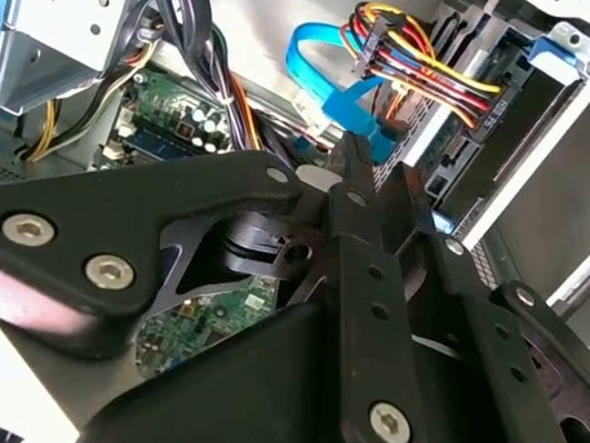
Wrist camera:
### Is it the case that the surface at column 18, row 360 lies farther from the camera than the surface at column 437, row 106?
Nope

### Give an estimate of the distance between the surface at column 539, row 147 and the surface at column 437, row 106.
Roughly 0.041 m

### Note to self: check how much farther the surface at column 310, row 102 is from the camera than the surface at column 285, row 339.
Roughly 0.206 m

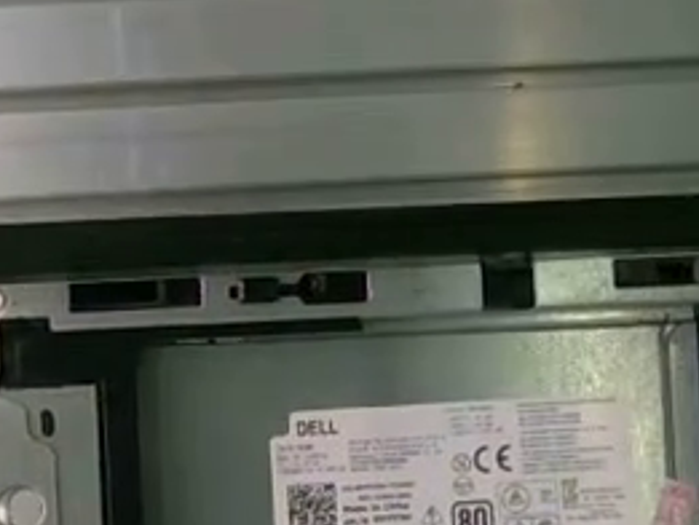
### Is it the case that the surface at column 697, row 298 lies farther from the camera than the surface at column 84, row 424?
Yep

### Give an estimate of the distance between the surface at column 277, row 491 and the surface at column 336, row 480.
Roughly 0.013 m

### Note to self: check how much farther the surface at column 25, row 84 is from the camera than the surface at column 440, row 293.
Roughly 0.151 m

